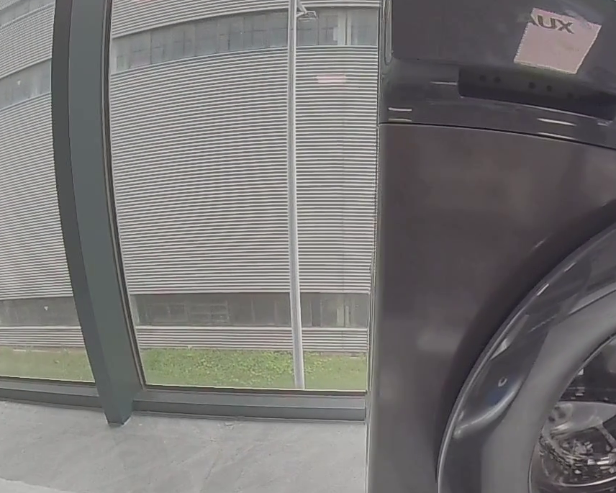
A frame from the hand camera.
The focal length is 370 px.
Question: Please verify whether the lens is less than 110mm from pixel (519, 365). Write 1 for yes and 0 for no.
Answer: 0

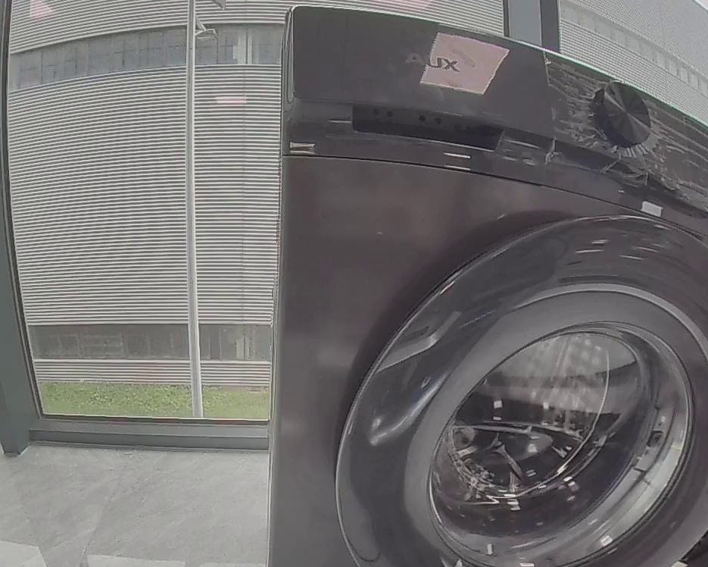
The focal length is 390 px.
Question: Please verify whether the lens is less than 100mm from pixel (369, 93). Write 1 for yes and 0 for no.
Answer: 0

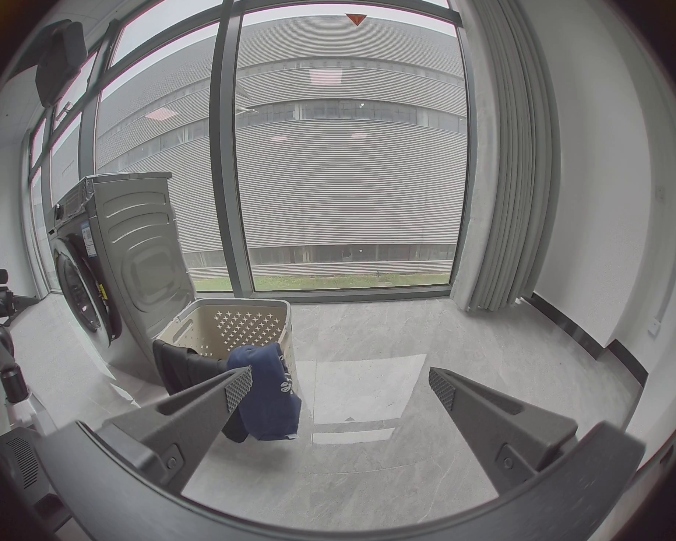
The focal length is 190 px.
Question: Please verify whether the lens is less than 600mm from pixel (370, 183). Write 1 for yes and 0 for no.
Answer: 0

